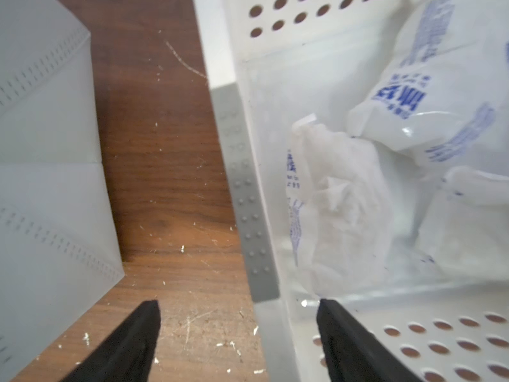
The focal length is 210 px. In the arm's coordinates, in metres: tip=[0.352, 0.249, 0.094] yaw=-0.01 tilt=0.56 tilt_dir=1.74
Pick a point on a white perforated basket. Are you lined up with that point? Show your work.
White perforated basket: at (295, 56)
Where the gripper would land: (243, 270)
Error right in the picture: about 0.040 m
Error up in the picture: about 0.154 m
Picture right, in the arm's axes = (cos(yaw), sin(yaw)) = (cos(-0.01), sin(-0.01)) = (1.000, -0.010)
Picture up, in the arm's axes = (-sin(yaw), cos(yaw)) = (0.010, 1.000)
Move = error right * picture right + error up * picture up = 0.040 * (1.000, -0.010) + 0.154 * (0.010, 1.000) = (0.042, 0.154) m
New position = tip + move = (0.352, 0.249) + (0.042, 0.154) = (0.394, 0.403) m
Length of the move = sqrt(0.042^2 + 0.154^2) = 0.160 m
Lined up (within 0.02 m)? 0.160 >= 0.02, so no
